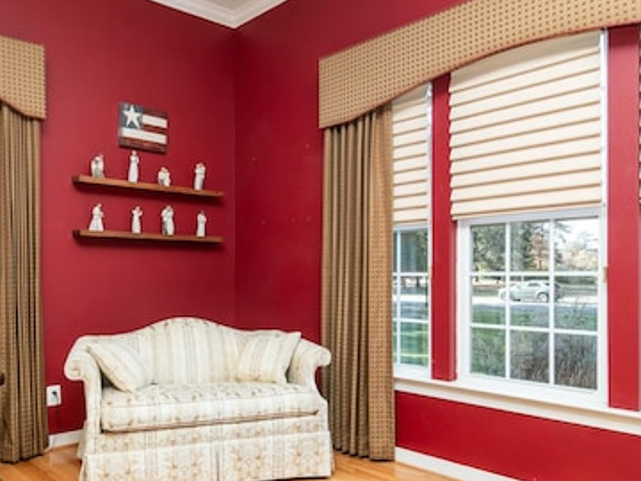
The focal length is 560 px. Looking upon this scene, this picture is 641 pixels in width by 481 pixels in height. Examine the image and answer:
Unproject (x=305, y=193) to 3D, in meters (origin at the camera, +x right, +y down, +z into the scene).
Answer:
(-0.13, -0.34, 4.10)

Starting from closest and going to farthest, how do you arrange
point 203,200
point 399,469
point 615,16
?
point 615,16, point 399,469, point 203,200

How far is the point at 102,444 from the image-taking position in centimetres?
260

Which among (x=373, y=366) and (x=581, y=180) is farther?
(x=373, y=366)

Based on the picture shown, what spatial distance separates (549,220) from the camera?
10.3 ft

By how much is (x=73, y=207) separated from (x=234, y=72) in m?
1.85

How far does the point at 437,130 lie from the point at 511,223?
680 millimetres

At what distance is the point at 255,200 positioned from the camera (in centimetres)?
445

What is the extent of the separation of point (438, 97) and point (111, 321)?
8.54 ft

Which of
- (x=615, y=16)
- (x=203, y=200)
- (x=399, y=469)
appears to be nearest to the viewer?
(x=615, y=16)

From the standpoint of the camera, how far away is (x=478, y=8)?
10.4ft

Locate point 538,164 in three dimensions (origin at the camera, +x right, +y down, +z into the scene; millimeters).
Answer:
(1066, -373, 3043)

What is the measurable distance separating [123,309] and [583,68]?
122 inches

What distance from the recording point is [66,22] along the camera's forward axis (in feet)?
11.9

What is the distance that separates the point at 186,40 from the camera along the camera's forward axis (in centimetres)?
435

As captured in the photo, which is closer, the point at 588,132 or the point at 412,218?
the point at 588,132

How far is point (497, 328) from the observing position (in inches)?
129

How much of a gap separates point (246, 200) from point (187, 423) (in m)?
2.15

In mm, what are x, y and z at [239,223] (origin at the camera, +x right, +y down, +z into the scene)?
(-687, -137, 4573)

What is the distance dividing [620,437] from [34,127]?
360 cm

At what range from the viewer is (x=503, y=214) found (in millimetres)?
3207

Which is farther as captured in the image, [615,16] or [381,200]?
[381,200]

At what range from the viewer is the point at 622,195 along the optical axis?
2782 millimetres
